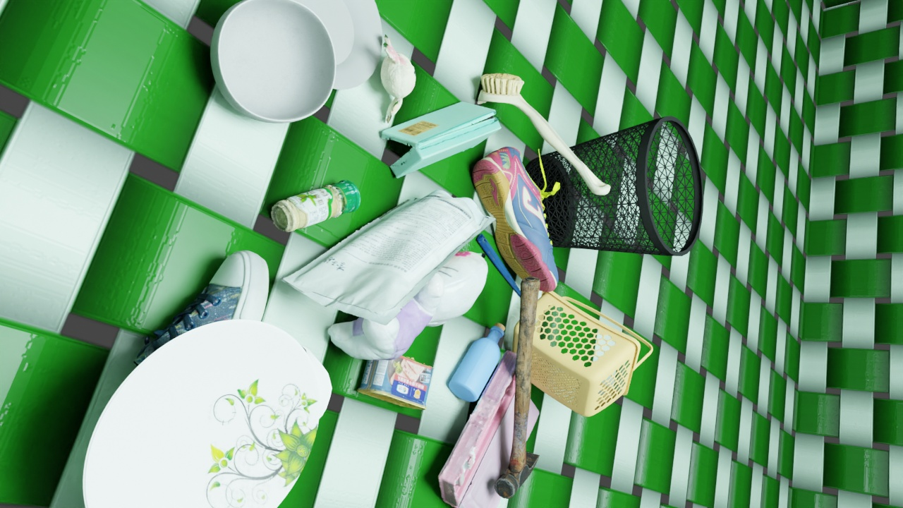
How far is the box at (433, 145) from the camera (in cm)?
92.4
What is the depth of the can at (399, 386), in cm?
85.0
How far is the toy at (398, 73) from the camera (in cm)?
86.0
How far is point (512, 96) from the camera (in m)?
0.957
